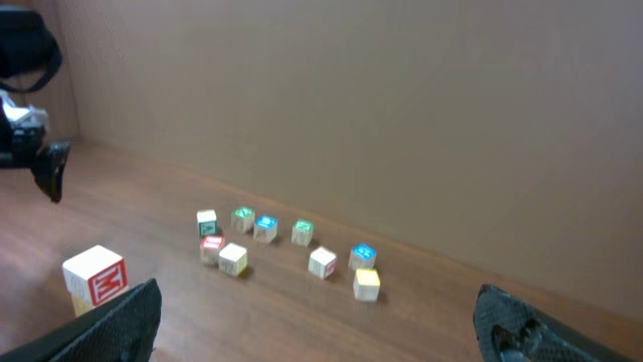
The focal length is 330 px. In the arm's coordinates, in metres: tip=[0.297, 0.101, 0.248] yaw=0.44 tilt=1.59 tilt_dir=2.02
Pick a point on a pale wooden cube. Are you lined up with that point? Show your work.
Pale wooden cube: pixel (233, 255)
Spot straight below the gripper: below the image
Offset right in the image ~ -0.097 m
Offset up in the image ~ 0.314 m
Image right, in the arm's axes = (cos(yaw), sin(yaw)) = (cos(0.44), sin(0.44)) = (0.905, 0.426)
Image up, in the arm's axes = (-sin(yaw), cos(yaw)) = (-0.426, 0.905)
Move = offset right * image right + offset up * image up = -0.097 * (0.905, 0.426) + 0.314 * (-0.426, 0.905) = (-0.222, 0.243) m
Goal = tip + move = (0.297, 0.101) + (-0.222, 0.243) = (0.075, 0.344) m
Distance to move = sqrt((-0.222)**2 + 0.243**2) = 0.329 m
Lined up (within 0.02 m)? 0.329 >= 0.02, so no
